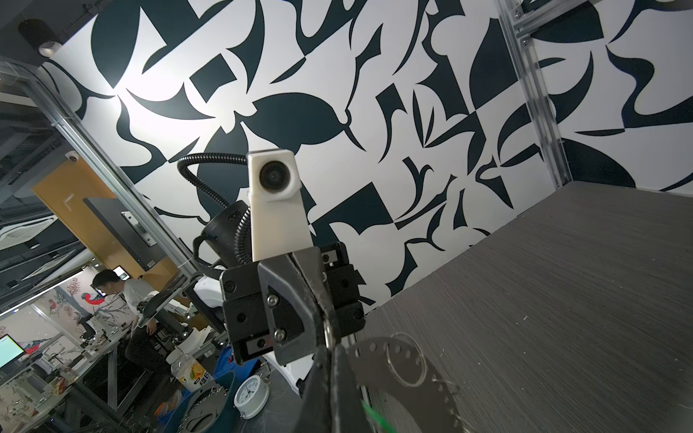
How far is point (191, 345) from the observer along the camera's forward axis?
1132mm

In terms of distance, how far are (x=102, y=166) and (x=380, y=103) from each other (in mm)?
715

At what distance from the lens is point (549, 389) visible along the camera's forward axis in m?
0.353

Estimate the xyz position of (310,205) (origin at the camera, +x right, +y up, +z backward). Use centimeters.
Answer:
(-5.7, 3.6, -68.6)

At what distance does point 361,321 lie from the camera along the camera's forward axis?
189 mm

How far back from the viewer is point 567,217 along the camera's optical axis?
57.3cm

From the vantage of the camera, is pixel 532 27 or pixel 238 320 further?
pixel 532 27

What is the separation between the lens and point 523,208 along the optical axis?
0.739 m

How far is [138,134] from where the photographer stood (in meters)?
0.608

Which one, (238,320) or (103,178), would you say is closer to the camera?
(238,320)

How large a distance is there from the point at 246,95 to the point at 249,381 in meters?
0.719

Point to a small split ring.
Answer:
(406, 359)

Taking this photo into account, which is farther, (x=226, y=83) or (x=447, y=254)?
(x=447, y=254)

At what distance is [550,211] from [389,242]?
409 millimetres

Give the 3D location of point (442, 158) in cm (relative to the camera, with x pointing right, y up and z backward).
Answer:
(31.6, 15.9, -68.4)

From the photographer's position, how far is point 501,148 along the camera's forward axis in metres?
0.688

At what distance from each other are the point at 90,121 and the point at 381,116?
2.375ft

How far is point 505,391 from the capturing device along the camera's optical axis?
14.96 inches
